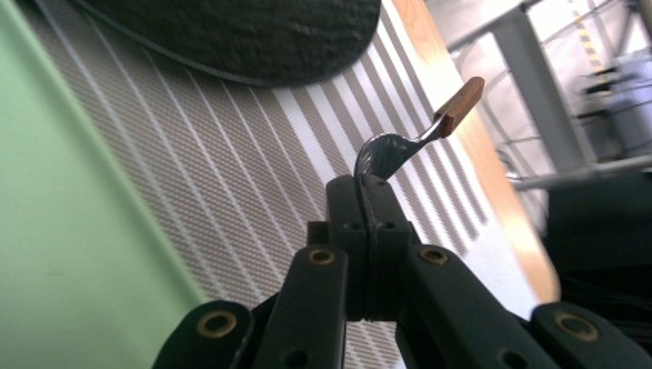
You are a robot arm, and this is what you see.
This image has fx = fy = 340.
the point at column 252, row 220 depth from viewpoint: 6.0 inches
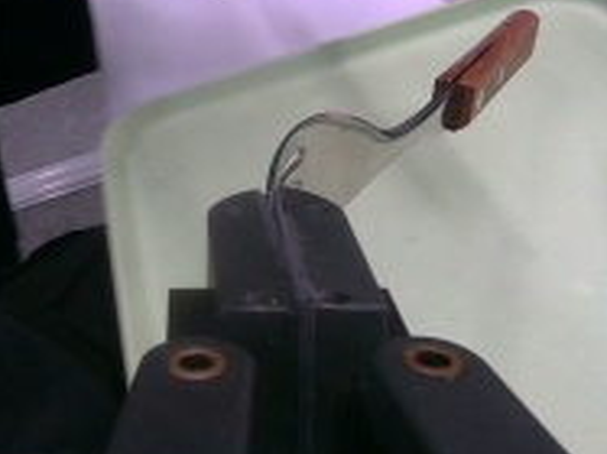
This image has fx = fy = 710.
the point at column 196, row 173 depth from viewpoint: 13.0 inches
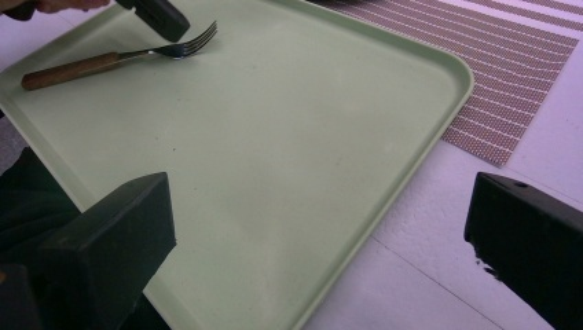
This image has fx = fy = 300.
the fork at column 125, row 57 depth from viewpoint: 11.8 inches
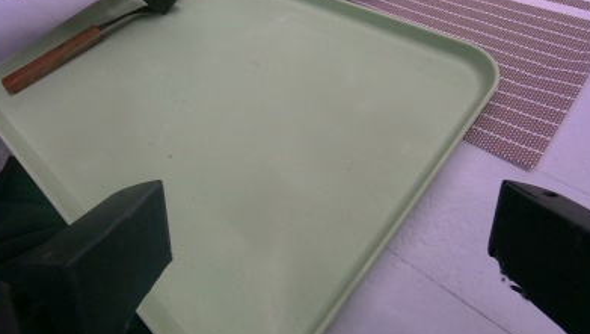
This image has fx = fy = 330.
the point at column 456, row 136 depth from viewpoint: 7.8 inches
